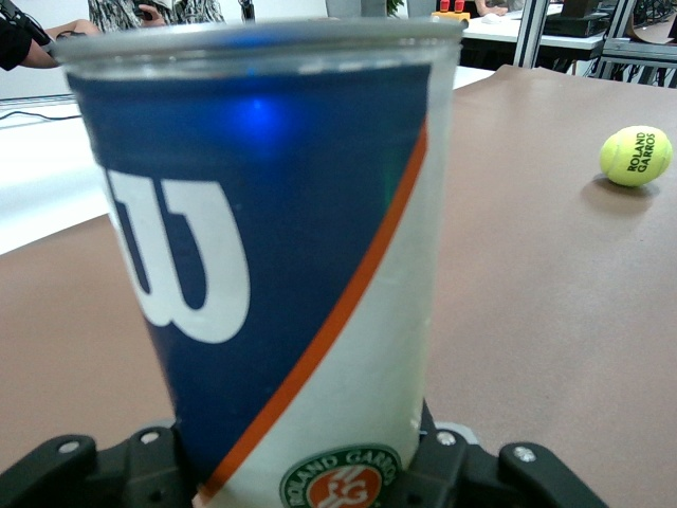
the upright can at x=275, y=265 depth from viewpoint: 2.7 inches
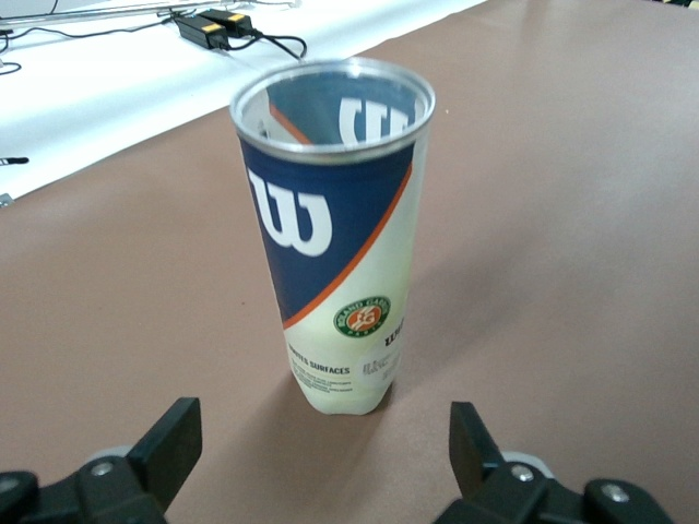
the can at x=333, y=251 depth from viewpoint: 6.6 inches
